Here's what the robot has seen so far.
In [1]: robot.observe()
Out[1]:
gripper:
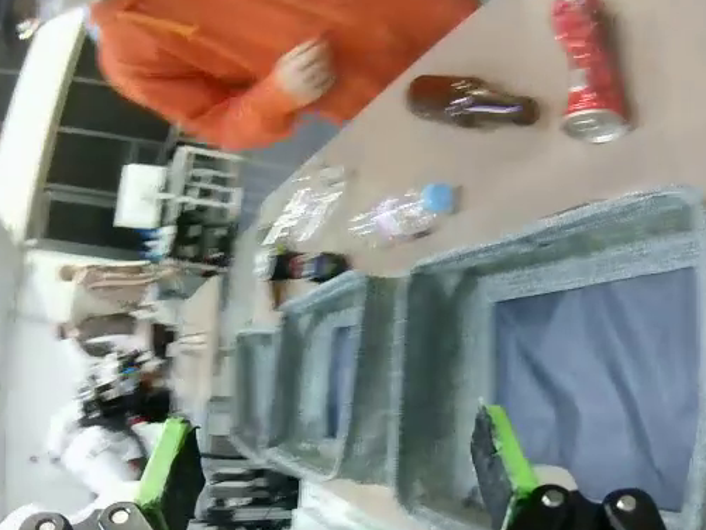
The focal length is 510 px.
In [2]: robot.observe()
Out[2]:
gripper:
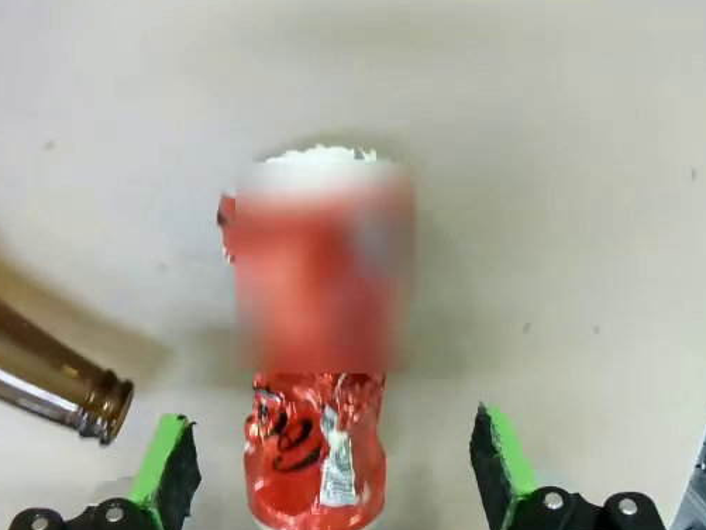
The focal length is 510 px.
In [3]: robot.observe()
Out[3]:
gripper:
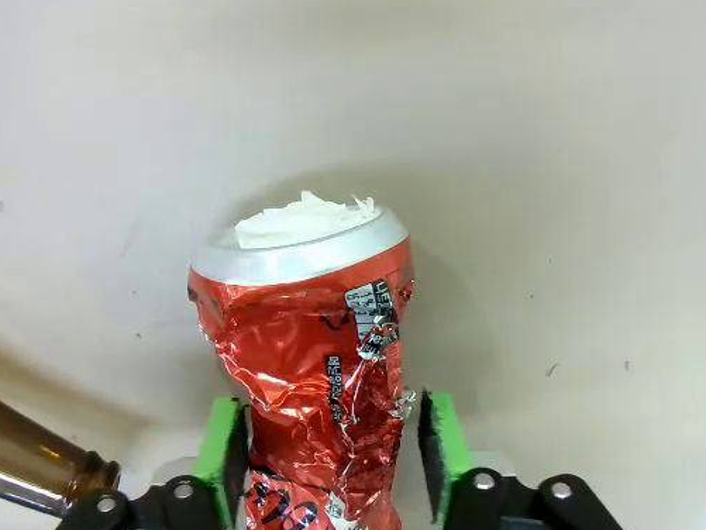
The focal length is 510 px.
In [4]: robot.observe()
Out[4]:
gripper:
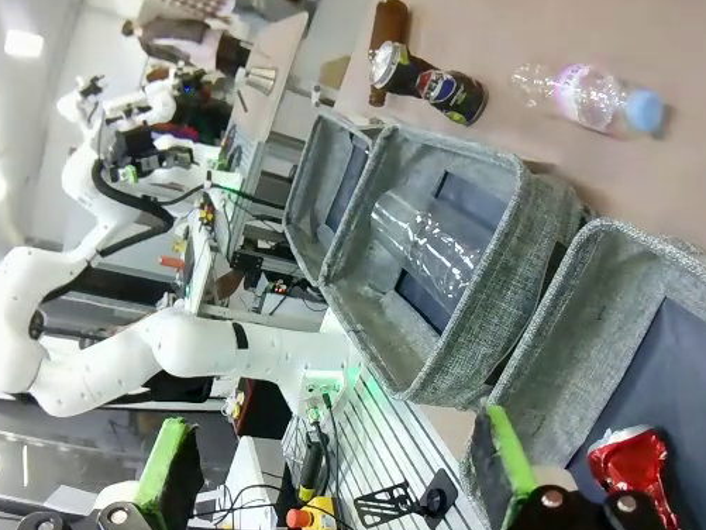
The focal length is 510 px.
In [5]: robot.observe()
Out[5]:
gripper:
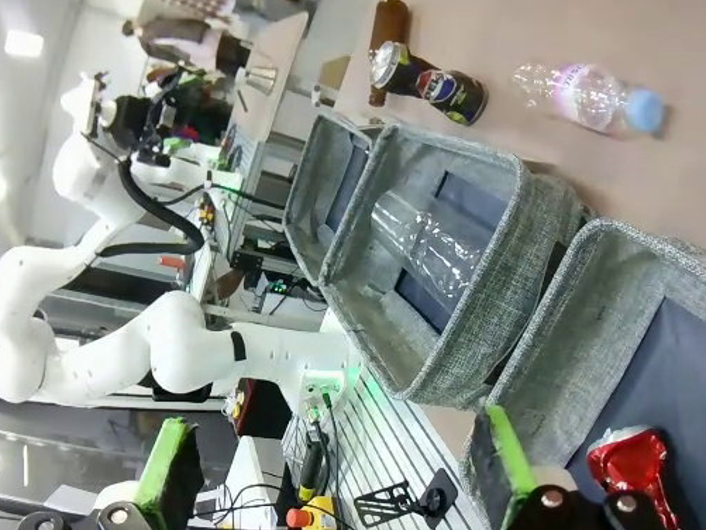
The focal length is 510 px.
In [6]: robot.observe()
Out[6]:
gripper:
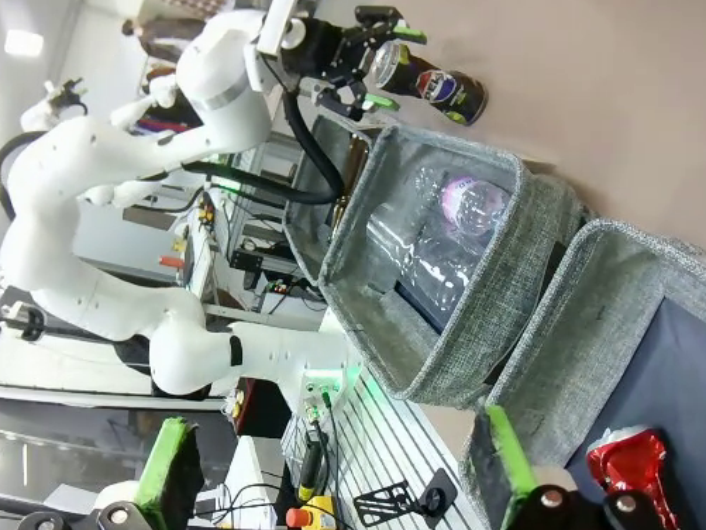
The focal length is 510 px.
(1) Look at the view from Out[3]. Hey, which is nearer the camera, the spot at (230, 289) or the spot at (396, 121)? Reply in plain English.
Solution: Between the spot at (230, 289) and the spot at (396, 121), the one that comes first in depth is the spot at (230, 289).
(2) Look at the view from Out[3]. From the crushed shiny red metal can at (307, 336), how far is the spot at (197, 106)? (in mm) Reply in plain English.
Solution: The spot at (197, 106) lies at a distance from the crushed shiny red metal can at (307, 336) of about 73 mm.
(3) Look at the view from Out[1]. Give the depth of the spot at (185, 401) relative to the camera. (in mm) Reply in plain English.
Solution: The distance between the lens and the spot at (185, 401) is 2360 mm.
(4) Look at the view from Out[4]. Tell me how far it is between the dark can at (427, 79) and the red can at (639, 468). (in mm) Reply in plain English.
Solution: As the crow flies, the dark can at (427, 79) to the red can at (639, 468) is 453 mm.
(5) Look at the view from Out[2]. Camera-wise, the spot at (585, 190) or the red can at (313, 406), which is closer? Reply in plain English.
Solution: When the spot at (585, 190) and the red can at (313, 406) are compared by distance to the camera, the closer is the red can at (313, 406).
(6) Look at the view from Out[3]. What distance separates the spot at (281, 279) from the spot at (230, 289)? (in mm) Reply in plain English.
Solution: A string stretched from the spot at (281, 279) to the spot at (230, 289) would measure 12 mm.
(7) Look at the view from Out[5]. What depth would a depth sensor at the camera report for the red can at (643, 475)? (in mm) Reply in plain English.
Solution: The range from the camera to the red can at (643, 475) is 275 mm.
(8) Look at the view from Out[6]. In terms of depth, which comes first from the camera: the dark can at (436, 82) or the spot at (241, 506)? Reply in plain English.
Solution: Out of the dark can at (436, 82) and the spot at (241, 506), closest to the camera is the dark can at (436, 82).
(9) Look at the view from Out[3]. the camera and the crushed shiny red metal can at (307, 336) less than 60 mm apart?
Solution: No.
